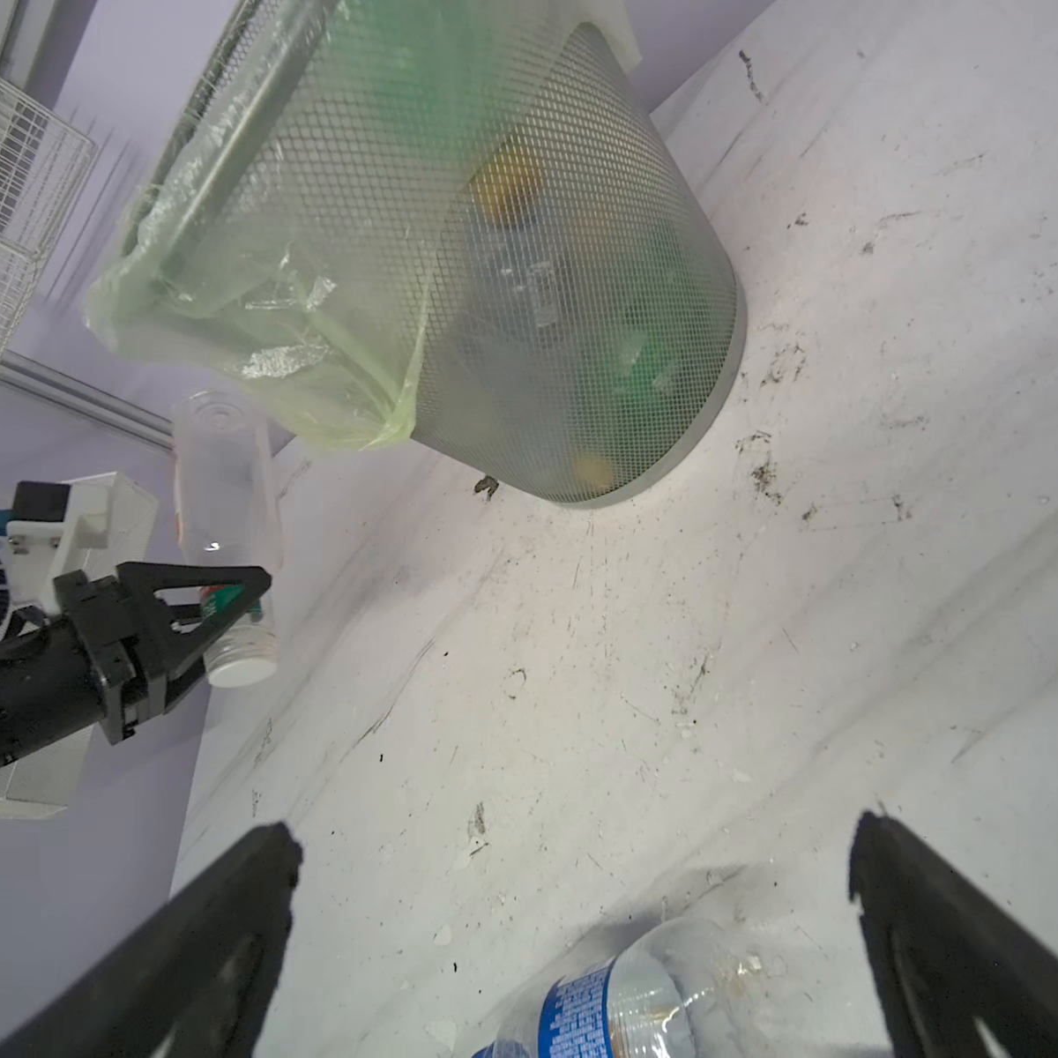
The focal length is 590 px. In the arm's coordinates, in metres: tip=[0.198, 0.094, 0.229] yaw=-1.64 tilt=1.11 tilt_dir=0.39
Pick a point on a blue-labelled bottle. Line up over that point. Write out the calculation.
Blue-labelled bottle: pixel (608, 998)
Going straight down, the gripper lands at: (930, 850)
Gap right in the image ≈ -0.122 m
Gap up in the image ≈ -0.053 m
Image right, in the arm's axes = (cos(yaw), sin(yaw)) = (cos(-1.64), sin(-1.64)) = (-0.069, -0.998)
Image up, in the arm's axes = (-sin(yaw), cos(yaw)) = (0.998, -0.069)
Move = gap right × image right + gap up × image up = -0.122 × (-0.069, -0.998) + (-0.053) × (0.998, -0.069) = (-0.044, 0.125) m
Target = tip + move = (0.198, 0.094) + (-0.044, 0.125) = (0.154, 0.219) m
Length of the move = √((-0.044)² + 0.125²) = 0.133 m
Already lined up (within 0.02 m)? 0.133 ≥ 0.02, so no
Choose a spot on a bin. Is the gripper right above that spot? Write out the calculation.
Bin: pixel (510, 274)
Going straight down, the gripper lands at: (930, 850)
Gap right in the image ≈ -0.074 m
Gap up in the image ≈ 0.208 m
Image right, in the arm's axes = (cos(yaw), sin(yaw)) = (cos(-1.64), sin(-1.64)) = (-0.069, -0.998)
Image up, in the arm's axes = (-sin(yaw), cos(yaw)) = (0.998, -0.069)
Move = gap right × image right + gap up × image up = -0.074 × (-0.069, -0.998) + 0.208 × (0.998, -0.069) = (0.213, 0.059) m
Target = tip + move = (0.198, 0.094) + (0.213, 0.059) = (0.411, 0.153) m
Length of the move = √(0.213² + 0.059²) = 0.221 m
Lined up (within 0.02 m)? 0.221 ≥ 0.02, so no
